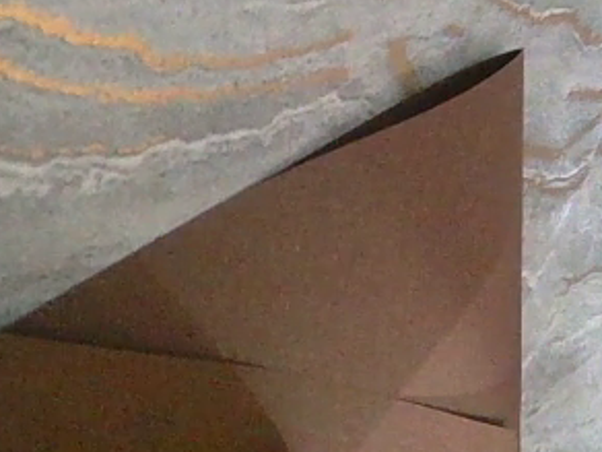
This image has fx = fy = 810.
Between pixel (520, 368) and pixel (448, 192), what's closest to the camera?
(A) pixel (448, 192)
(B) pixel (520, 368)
(A)
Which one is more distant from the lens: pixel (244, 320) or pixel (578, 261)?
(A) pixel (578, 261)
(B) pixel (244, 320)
(A)
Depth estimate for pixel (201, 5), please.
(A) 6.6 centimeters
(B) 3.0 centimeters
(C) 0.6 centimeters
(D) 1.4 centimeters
(A)
